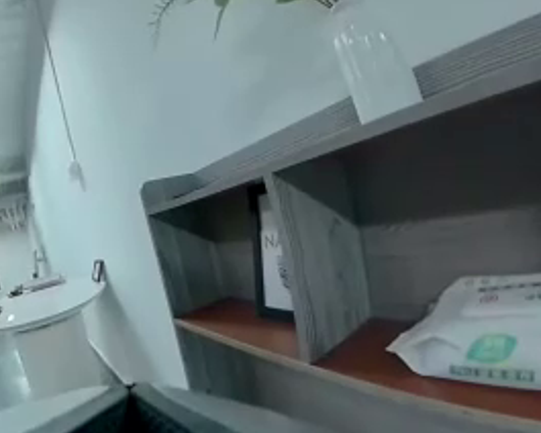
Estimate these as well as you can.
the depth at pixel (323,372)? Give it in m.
0.319 meters

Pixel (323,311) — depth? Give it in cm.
35.3 centimeters

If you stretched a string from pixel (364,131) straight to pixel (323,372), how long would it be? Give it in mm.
232 millimeters

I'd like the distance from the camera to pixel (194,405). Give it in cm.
9.1 centimeters

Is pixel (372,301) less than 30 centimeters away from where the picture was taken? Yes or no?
no

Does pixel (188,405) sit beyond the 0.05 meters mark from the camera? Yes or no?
yes

